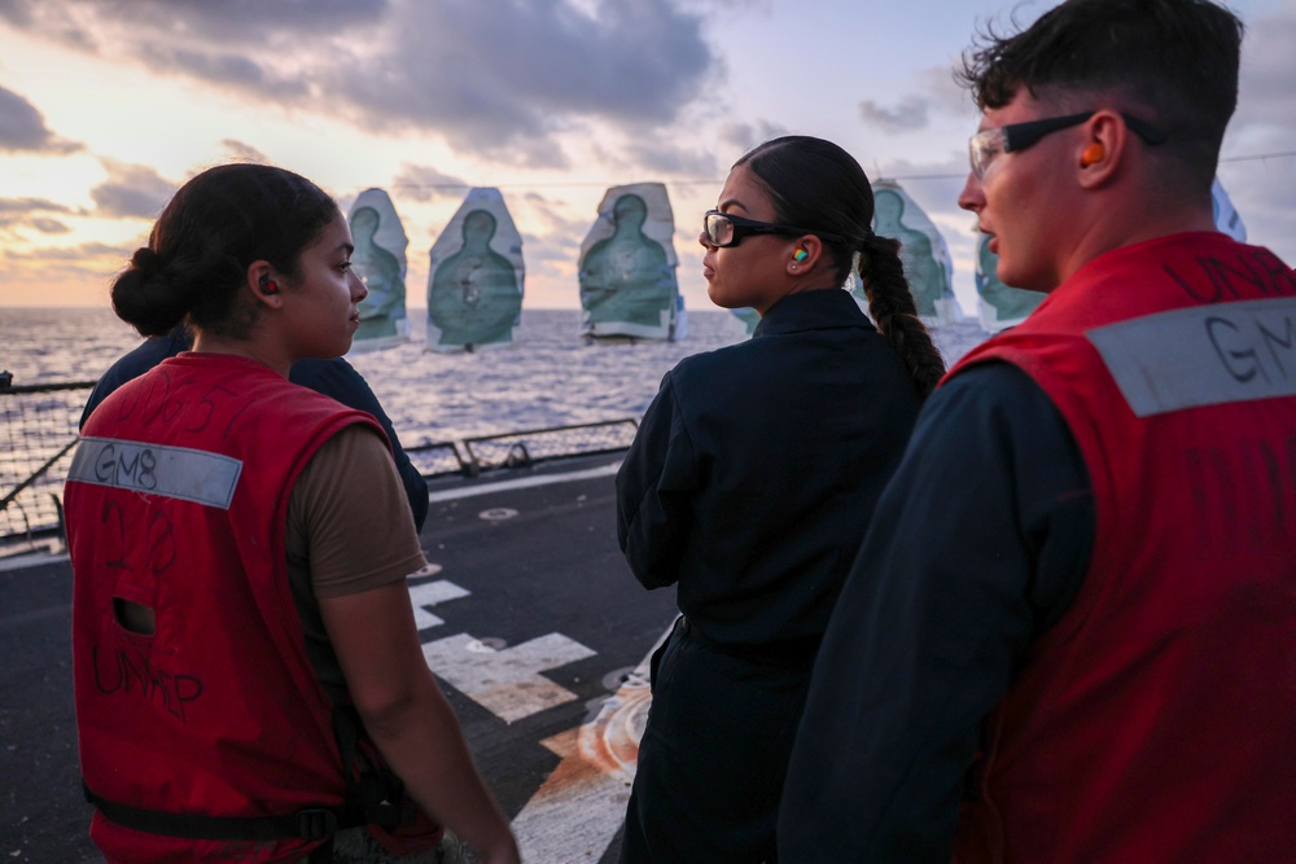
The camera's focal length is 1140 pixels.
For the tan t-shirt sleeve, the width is 19 cm.
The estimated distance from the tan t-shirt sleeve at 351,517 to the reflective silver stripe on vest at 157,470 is 24 cm.
